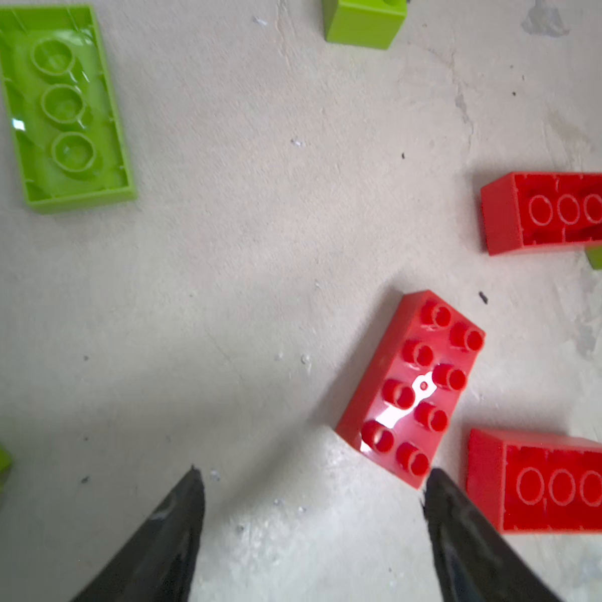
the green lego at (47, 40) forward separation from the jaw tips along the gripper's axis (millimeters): 77
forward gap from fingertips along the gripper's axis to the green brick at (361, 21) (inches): 4.6
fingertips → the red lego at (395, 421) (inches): 1.8
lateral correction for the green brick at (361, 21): right
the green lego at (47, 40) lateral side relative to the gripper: left
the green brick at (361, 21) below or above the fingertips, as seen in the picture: above
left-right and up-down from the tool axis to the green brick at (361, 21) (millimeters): 23 right; 119 up
